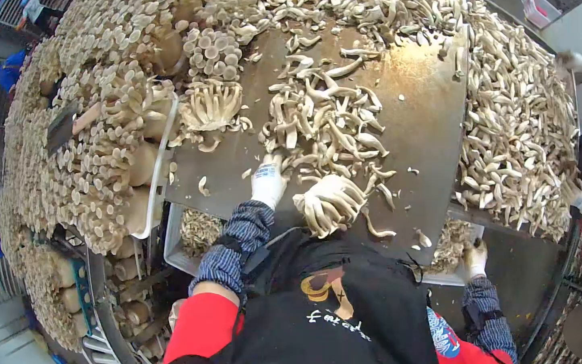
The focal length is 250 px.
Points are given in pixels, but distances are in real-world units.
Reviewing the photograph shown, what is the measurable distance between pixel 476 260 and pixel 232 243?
570mm

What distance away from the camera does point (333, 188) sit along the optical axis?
1.957 feet

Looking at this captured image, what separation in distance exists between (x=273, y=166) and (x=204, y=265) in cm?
28.9

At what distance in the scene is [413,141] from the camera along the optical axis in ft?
2.000

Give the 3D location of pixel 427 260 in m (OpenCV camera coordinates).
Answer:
(0.388, 0.226, 0.606)

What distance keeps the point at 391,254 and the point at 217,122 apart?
589 mm

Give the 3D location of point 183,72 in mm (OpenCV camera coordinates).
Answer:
(-342, -339, 664)

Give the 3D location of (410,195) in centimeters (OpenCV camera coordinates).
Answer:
(32.1, 3.6, 61.2)

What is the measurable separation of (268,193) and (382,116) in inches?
14.35

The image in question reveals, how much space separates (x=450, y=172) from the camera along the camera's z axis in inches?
23.57

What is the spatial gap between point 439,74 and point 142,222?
101.5 cm

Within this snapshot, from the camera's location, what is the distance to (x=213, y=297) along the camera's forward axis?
0.331 metres

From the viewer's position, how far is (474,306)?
1.227 ft

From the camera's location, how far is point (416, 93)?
60.1 cm

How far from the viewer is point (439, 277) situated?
1246 millimetres

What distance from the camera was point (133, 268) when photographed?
1.253 m

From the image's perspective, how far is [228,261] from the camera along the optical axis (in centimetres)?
41.5
